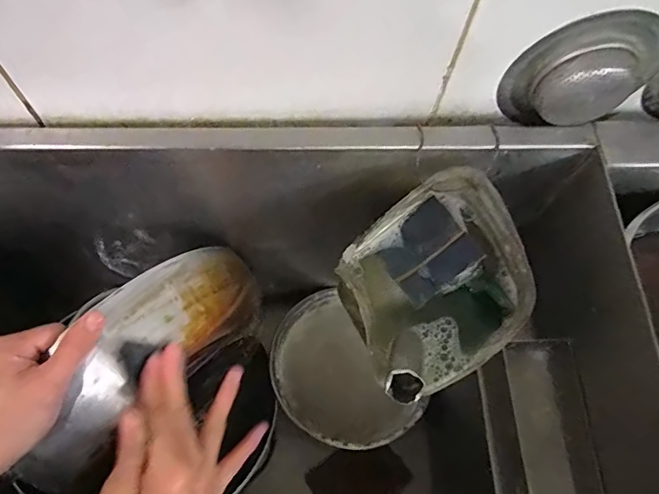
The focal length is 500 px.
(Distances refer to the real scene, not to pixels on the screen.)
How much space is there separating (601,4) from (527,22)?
4.3 centimetres

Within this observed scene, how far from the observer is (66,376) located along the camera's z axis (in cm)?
33.7

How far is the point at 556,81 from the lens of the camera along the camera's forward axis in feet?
1.168

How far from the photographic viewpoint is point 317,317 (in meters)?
0.635

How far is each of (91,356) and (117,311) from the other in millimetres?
36

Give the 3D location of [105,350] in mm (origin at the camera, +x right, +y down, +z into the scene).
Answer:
(-165, 76, 355)

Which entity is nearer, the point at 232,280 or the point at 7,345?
the point at 7,345

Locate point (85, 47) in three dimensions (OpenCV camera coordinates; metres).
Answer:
(-0.158, -0.128, 0.319)

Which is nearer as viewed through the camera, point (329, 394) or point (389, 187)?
point (389, 187)

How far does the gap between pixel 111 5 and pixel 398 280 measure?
27.7 cm

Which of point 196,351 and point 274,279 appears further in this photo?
point 274,279

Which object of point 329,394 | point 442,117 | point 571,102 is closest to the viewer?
point 571,102

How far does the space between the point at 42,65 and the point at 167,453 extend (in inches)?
10.78

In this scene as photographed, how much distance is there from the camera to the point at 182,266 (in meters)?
0.408

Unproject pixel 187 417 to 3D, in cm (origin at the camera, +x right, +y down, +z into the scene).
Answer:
(-10.5, 12.7, 35.8)

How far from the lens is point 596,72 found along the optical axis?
1.127 feet

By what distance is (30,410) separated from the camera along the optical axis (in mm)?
323

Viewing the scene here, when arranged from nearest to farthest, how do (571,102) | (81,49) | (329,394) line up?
1. (81,49)
2. (571,102)
3. (329,394)

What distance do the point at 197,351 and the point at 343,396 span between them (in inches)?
10.49

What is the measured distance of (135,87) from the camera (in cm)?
34.9

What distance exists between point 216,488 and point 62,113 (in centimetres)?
30.2

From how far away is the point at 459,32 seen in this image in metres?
0.329

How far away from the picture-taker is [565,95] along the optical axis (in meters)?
0.360
